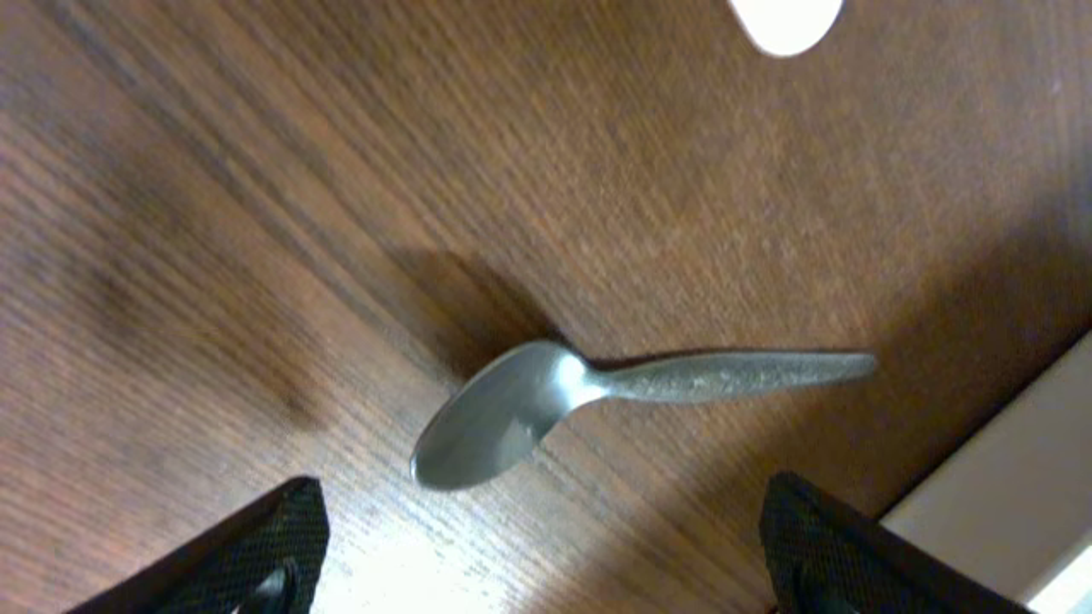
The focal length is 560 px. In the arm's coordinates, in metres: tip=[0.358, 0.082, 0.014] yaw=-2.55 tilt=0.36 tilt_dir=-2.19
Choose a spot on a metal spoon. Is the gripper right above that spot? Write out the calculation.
Metal spoon: pixel (521, 394)
Going straight down, the gripper lands at: (510, 444)
Offset right in the picture ≈ 0.002 m
Offset up in the picture ≈ 0.011 m
Picture right, in the arm's axes = (cos(yaw), sin(yaw)) = (cos(-2.55), sin(-2.55)) = (-0.830, -0.558)
Picture up, in the arm's axes = (-sin(yaw), cos(yaw)) = (0.558, -0.830)
Move = offset right × picture right + offset up × picture up = 0.002 × (-0.830, -0.558) + 0.011 × (0.558, -0.830) = (0.004, -0.010) m
Target = tip + move = (0.358, 0.082) + (0.004, -0.010) = (0.362, 0.072) m
Length of the move = √(0.004² + (-0.010)²) = 0.011 m
Lined up (within 0.02 m)? 0.011 < 0.02, so yes
